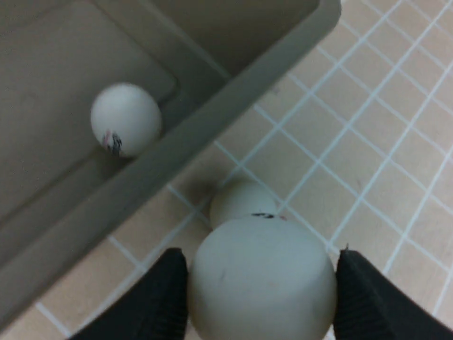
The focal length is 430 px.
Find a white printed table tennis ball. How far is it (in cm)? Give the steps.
Pixel: (125, 111)
Endpoints: (98, 140), (151, 96)
Span in pixels = sqrt((151 - 98)^2 + (140 - 96)^2) = 69 px
Physical span: about 4.0 cm
Depth = focal length * physical span / span in pixels = 430 * 4.0 / 69 = 24.9 cm
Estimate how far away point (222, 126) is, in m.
0.192
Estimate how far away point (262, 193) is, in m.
0.248
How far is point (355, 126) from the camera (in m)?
0.347
